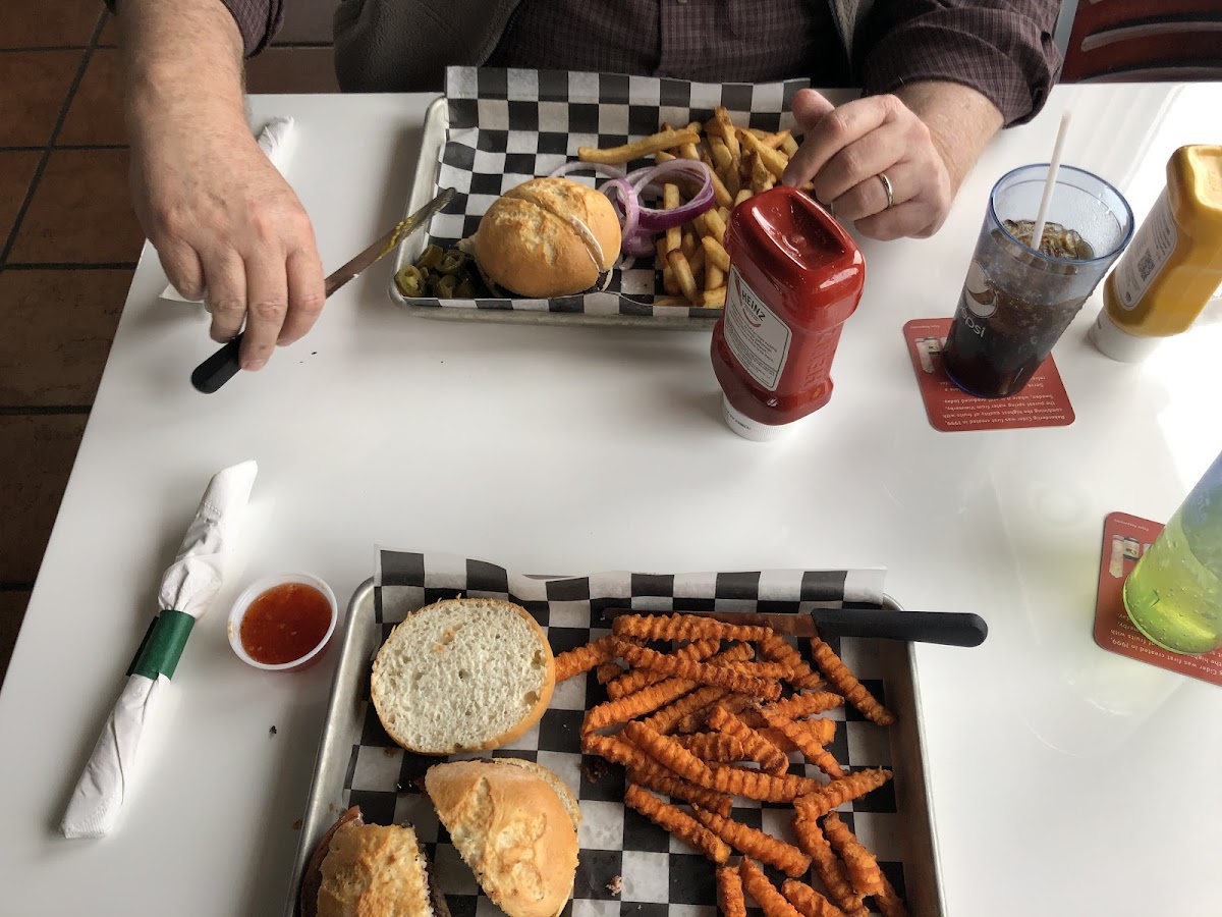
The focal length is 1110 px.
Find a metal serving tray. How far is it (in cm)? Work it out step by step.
Position in the image: (506, 316)
Edges: (408, 201), (709, 330)
Size in the image = √((709 - 408)² + (330 - 201)²) = 327 px
Real size ≈ 23.9 cm
Distance from the camera = focal length × real size / size in the image = 1110 × 23.9 / 327 = 81.1 cm
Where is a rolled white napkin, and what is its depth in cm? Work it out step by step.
Position in the image: (159, 652)
Edges: (78, 835), (251, 461)
Size in the image = √((251 - 78)² + (835 - 461)²) = 412 px
Real size ≈ 24.0 cm
Distance from the camera = focal length × real size / size in the image = 1110 × 24.0 / 412 = 64.7 cm
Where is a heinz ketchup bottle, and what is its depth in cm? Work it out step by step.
Position in the image: (782, 311)
Edges: (763, 438), (799, 191)
Size in the image = √((799 - 763)² + (438 - 191)²) = 250 px
Real size ≈ 14.3 cm
Distance from the camera = focal length × real size / size in the image = 1110 × 14.3 / 250 = 63.5 cm
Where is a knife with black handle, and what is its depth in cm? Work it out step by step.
Position in the image: (859, 623)
Edges: (603, 615), (988, 630)
Size in the image = √((988 - 603)² + (630 - 615)²) = 385 px
Real size ≈ 21.8 cm
Distance from the camera = focal length × real size / size in the image = 1110 × 21.8 / 385 = 62.9 cm
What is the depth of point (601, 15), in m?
0.886
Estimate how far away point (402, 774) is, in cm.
63.4
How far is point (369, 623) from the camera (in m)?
0.664
